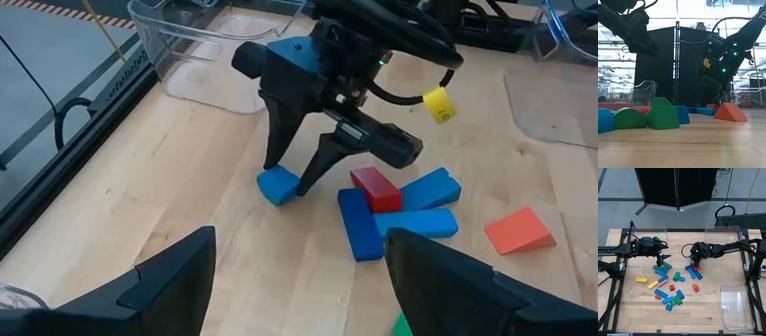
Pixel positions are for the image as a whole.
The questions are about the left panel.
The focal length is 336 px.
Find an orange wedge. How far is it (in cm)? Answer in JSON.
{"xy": [518, 229], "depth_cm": 30.0}
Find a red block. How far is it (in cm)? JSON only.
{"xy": [376, 190], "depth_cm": 32.2}
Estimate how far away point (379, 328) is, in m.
0.265
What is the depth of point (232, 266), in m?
0.296
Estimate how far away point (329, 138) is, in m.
0.276
